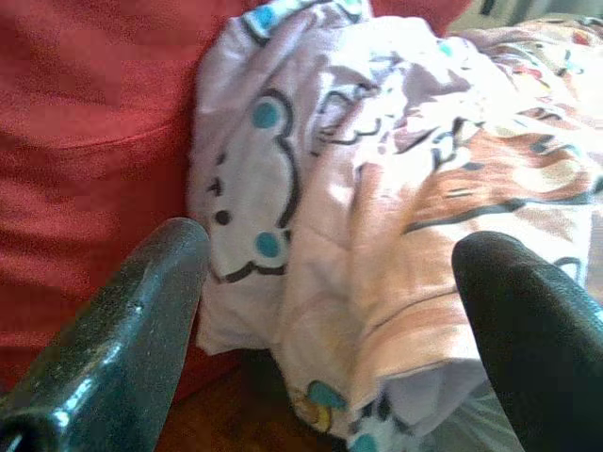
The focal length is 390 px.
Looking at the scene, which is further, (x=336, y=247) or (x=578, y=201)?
(x=336, y=247)

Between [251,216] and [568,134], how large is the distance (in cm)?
31.9

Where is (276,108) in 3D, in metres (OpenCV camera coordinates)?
(-0.029, -0.112, 0.369)

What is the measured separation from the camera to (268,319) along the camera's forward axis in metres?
0.408

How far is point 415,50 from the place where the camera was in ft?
1.393

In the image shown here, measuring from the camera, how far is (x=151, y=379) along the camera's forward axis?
0.068m

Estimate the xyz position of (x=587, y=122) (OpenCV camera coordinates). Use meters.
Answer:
(0.285, -0.104, 0.386)

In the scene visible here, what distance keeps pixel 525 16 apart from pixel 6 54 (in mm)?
1520

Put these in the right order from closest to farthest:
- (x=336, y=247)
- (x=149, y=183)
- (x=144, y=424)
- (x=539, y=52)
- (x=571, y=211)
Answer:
(x=144, y=424)
(x=571, y=211)
(x=336, y=247)
(x=149, y=183)
(x=539, y=52)

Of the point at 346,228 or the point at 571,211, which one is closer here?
the point at 571,211

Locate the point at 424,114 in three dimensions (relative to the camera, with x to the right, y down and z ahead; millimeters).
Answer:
(124, -116, 401)

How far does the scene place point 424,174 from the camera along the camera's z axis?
33.7 cm

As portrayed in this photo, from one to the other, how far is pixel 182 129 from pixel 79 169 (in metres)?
0.110

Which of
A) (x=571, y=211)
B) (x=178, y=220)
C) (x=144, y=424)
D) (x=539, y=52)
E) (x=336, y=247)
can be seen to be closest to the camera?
(x=144, y=424)

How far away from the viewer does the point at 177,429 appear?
0.573 m

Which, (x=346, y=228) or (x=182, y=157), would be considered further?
(x=182, y=157)

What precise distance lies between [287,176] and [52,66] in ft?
0.649

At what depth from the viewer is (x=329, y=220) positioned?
1.098ft

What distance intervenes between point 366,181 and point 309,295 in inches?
4.49

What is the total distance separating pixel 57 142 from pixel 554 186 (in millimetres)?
379

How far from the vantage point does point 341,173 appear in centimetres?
34.3

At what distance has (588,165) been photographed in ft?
0.958

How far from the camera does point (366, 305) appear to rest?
0.976ft
